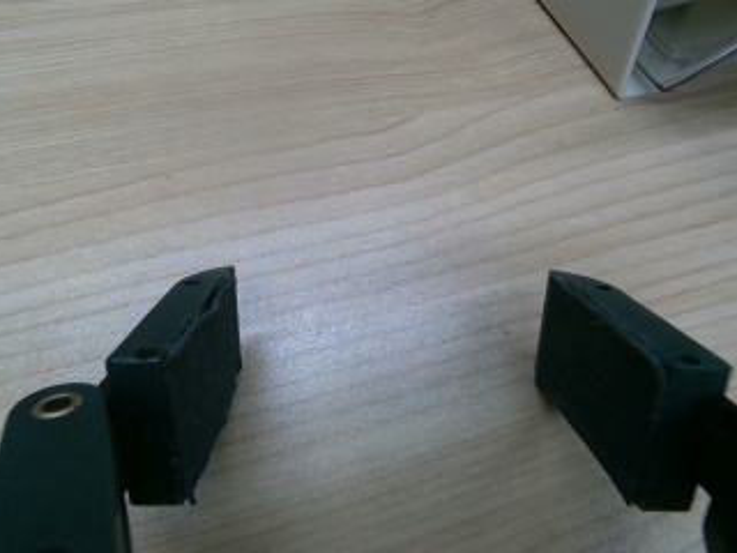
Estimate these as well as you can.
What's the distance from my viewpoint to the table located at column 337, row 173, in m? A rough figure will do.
About 0.13 meters.
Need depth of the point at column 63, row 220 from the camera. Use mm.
122 millimeters or so.
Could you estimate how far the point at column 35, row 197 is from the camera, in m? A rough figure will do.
The depth is 0.13 meters.
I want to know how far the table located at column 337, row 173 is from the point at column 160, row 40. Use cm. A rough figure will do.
Around 8 centimeters.
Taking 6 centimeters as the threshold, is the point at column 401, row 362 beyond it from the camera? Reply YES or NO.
YES
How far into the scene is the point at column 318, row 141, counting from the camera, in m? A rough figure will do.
The depth is 0.14 meters.
